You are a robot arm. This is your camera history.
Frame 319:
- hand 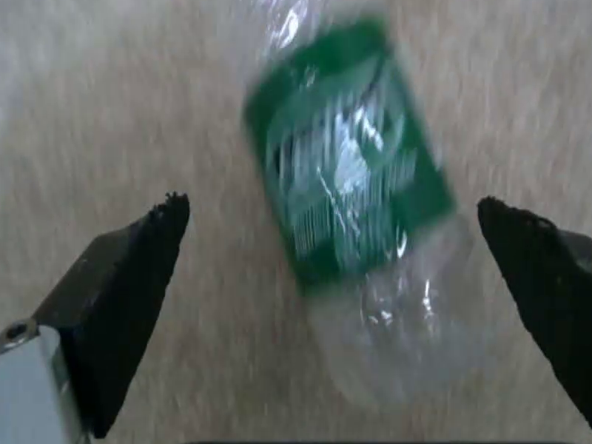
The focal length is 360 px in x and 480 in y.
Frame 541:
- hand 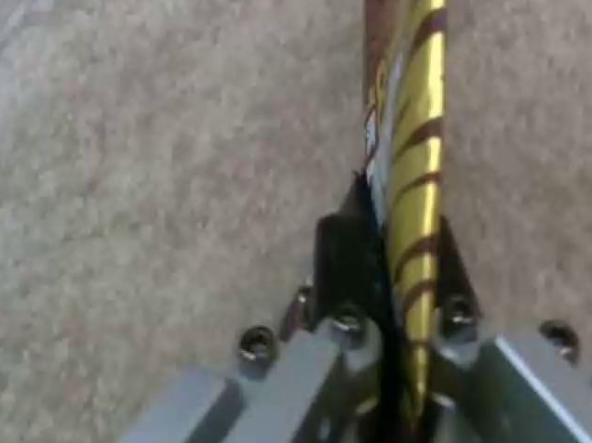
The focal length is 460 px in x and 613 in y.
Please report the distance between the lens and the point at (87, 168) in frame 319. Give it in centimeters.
14.7 cm
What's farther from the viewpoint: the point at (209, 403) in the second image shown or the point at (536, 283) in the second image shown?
the point at (536, 283) in the second image shown
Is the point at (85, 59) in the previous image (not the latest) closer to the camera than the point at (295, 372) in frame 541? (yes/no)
no
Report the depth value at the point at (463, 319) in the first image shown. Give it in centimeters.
15.4 cm
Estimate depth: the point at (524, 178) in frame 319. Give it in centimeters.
16.5 cm
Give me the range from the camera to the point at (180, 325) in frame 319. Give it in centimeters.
14.3 cm
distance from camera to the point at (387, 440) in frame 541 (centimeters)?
9.8 cm
